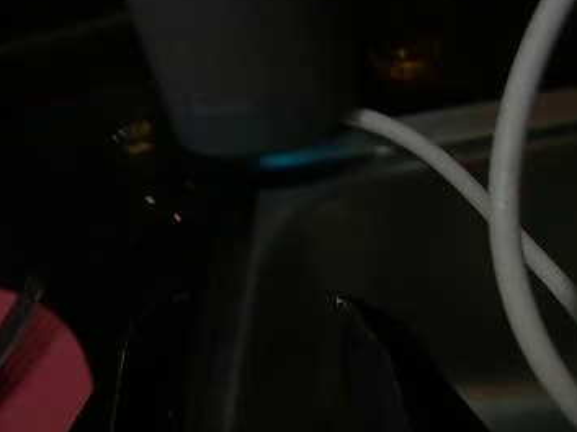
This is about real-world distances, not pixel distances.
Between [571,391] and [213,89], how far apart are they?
21.4 cm

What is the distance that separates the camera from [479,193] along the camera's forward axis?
34.7 cm

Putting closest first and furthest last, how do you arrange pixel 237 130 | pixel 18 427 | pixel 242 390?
pixel 18 427, pixel 242 390, pixel 237 130

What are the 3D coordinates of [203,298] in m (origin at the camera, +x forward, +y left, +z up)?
(0.283, 0.037, -0.036)

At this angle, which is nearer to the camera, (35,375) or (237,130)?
(35,375)

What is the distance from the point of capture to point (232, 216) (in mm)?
343

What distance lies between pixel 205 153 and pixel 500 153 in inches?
6.56

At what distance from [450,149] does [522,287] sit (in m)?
0.124

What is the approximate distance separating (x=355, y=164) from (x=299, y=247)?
0.186 ft

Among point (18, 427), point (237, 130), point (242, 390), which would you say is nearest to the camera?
point (18, 427)

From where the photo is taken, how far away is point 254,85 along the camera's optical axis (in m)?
0.343

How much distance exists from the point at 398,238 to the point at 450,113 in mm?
74

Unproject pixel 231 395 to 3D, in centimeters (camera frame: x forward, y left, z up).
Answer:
(26.8, 2.4, -7.3)

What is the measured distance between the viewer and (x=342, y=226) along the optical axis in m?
0.371

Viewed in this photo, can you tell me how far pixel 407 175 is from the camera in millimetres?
367

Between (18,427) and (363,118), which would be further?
(363,118)

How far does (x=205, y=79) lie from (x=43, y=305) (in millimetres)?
142

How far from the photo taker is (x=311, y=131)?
1.193ft

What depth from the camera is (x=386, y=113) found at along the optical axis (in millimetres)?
382

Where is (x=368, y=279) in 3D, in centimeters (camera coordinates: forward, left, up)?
(38.2, -4.4, -3.6)

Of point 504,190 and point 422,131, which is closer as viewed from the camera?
point 504,190

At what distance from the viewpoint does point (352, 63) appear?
37.1 centimetres

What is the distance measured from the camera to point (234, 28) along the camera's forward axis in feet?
1.069
